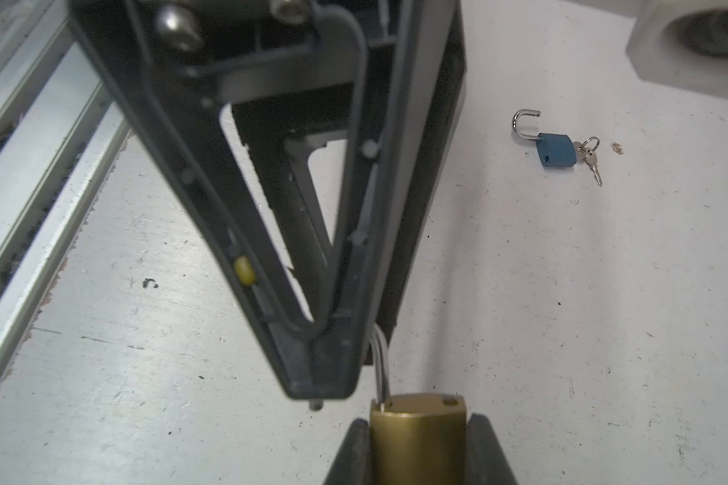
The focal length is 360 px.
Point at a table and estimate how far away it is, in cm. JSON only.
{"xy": [694, 346], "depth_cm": 26.7}
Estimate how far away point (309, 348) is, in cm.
7.7
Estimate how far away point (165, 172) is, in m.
0.066
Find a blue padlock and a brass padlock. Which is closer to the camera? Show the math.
Blue padlock: at (553, 149), depth ≈ 27.3 cm
Brass padlock: at (415, 471), depth ≈ 8.1 cm
Compare the depths: 8.1 < 27.3
Answer: brass padlock
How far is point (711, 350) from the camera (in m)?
0.271
